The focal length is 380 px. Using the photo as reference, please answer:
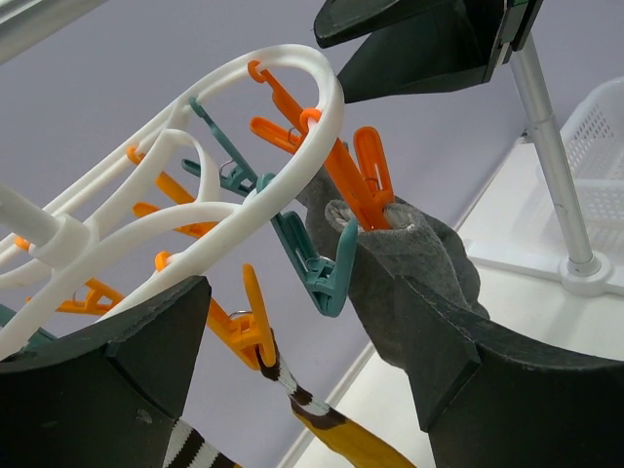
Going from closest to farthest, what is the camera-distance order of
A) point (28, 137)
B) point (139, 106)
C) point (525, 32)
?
1. point (525, 32)
2. point (28, 137)
3. point (139, 106)

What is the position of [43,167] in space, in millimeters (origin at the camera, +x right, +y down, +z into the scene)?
(-253, -67, 352)

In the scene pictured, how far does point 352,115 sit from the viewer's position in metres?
0.55

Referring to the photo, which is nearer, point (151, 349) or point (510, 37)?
point (151, 349)

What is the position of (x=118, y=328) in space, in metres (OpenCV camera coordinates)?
(-0.047, 0.021, 0.091)

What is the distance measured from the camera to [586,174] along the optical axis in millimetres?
590

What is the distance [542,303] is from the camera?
1.625 feet

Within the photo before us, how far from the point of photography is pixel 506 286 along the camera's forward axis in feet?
1.79

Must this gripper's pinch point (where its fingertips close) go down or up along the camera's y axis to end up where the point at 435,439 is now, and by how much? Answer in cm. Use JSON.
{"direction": "down", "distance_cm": 3.6}

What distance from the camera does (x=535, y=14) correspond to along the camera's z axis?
0.564 feet

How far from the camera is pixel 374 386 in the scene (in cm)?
53.8

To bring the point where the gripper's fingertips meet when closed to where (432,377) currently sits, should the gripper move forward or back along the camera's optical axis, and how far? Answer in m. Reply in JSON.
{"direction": "back", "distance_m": 0.049}

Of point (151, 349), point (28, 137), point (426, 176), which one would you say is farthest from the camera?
point (426, 176)

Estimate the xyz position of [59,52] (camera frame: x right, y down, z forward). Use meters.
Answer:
(-0.234, -0.172, 0.347)

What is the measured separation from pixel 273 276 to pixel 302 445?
24.0 cm

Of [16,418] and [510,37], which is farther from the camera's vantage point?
[510,37]

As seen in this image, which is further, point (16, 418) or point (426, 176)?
point (426, 176)

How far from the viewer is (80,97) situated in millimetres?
361

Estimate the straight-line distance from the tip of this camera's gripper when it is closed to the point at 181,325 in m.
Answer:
0.05

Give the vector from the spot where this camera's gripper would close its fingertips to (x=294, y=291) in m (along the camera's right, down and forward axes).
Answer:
(-0.022, 0.055, 0.382)

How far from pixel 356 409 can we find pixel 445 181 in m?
0.42

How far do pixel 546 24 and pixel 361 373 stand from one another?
0.67 metres

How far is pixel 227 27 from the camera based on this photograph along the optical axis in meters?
0.43

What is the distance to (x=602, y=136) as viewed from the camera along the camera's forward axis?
61.6cm

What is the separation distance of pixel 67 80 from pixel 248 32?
0.20 metres

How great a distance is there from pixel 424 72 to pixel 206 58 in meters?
0.31

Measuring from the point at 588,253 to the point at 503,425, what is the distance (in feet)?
1.58
